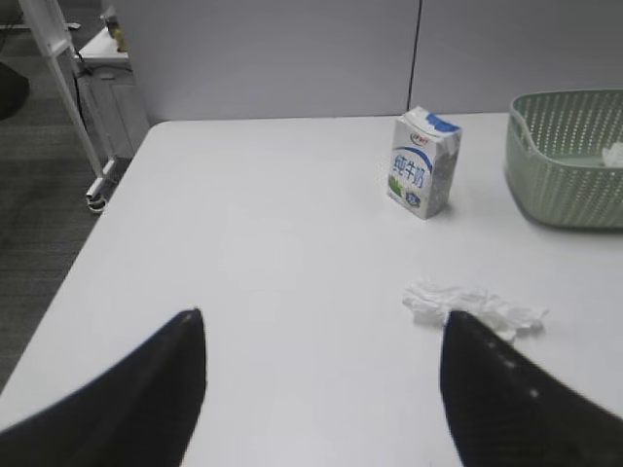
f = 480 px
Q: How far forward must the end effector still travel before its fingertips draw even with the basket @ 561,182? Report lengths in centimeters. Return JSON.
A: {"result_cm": 35.4}
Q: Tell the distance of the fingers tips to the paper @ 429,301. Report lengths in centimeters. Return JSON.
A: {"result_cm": 33.5}
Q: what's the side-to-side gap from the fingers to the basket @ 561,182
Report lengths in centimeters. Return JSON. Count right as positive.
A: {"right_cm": 23.7}
